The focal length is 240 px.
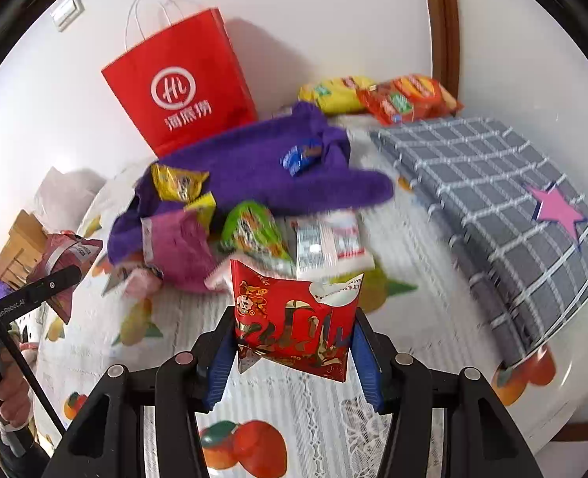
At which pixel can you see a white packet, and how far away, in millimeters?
(327,242), 210 millimeters

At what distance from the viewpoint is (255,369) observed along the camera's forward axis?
16.9 centimetres

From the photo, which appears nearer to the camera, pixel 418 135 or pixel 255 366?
pixel 255 366

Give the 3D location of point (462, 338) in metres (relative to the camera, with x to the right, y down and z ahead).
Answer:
(0.134, 0.076, 0.144)

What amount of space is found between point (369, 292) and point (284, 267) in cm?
8.3

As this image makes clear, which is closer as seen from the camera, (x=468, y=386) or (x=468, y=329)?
(x=468, y=386)

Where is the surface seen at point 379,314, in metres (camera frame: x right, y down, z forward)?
(0.068, 0.060, 0.176)

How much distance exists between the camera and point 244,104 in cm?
39.8

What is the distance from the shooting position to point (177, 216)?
221 mm

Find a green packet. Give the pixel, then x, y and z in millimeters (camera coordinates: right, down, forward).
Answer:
(254,230), at (-35, -7, 213)

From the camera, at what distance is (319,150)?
30.5 centimetres

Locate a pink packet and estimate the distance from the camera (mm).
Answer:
(180,246), 211 mm

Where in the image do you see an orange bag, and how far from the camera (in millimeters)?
[407, 99], 328 millimeters

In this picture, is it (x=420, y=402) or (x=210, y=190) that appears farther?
(x=210, y=190)

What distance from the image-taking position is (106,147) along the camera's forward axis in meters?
0.48

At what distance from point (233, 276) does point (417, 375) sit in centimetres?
8.2

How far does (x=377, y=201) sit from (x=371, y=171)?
1.30 inches

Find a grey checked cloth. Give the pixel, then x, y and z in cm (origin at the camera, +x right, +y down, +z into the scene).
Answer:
[486,179], at (22.1, -7.1, 20.7)

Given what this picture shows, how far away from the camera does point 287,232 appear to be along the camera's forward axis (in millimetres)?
257

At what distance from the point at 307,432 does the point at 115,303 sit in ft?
0.92

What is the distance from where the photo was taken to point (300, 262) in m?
0.21

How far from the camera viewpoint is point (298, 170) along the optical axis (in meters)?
0.30

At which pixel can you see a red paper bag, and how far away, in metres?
(180, 81), 0.323 metres
